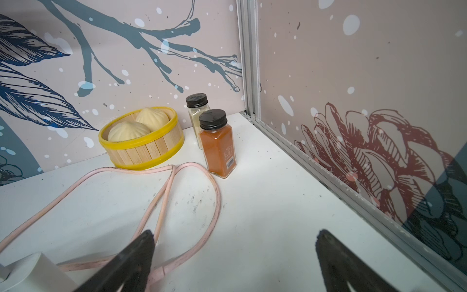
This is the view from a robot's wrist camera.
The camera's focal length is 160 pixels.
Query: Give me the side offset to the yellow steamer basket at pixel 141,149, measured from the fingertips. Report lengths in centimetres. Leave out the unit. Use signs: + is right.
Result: -18.1
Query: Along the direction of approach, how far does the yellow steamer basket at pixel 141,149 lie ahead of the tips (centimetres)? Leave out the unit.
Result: 21.2
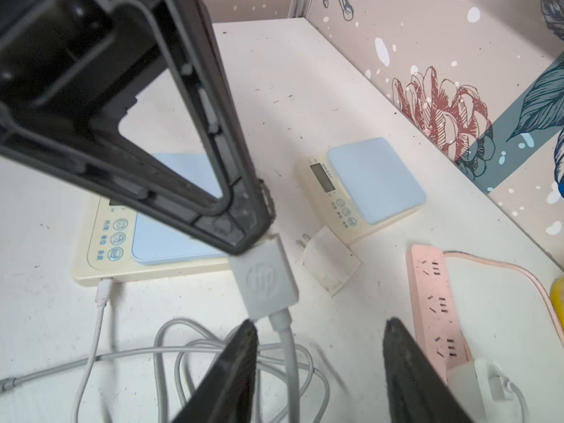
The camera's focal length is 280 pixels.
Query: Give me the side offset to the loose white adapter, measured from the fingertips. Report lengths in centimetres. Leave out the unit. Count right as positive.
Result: 0.9
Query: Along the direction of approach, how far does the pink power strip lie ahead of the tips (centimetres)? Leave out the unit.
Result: 17.2
